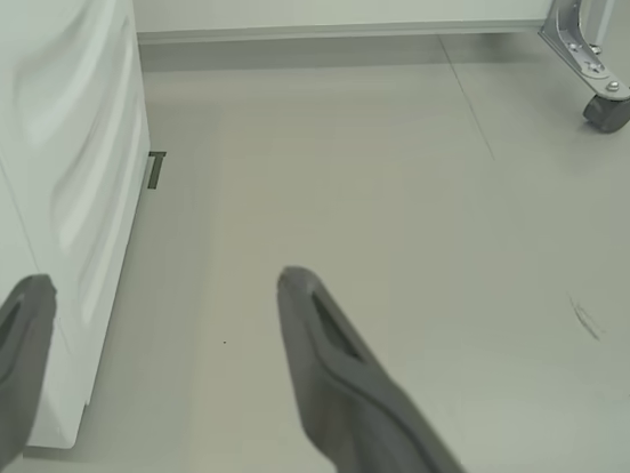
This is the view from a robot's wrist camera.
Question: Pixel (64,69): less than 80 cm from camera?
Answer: Yes.

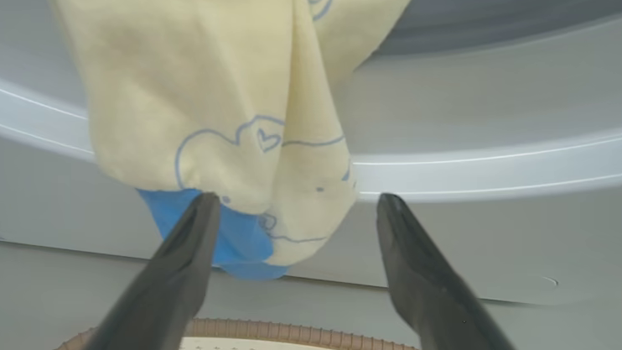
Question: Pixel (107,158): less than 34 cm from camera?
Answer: Yes.

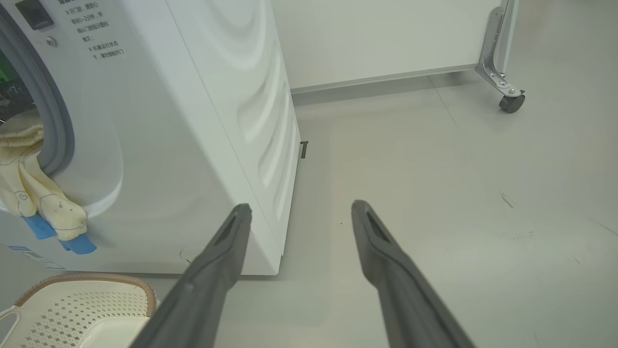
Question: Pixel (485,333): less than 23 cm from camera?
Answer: No.

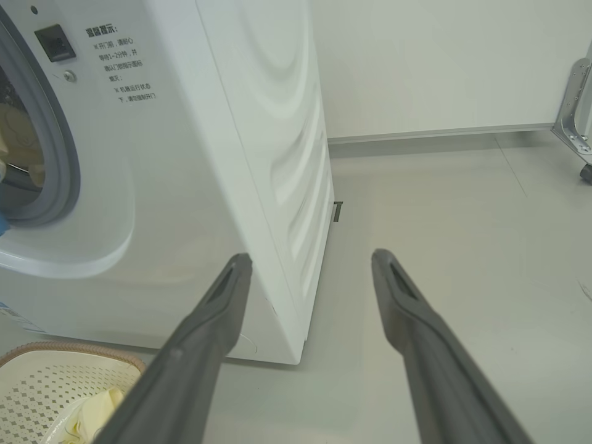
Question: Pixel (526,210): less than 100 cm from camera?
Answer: Yes.

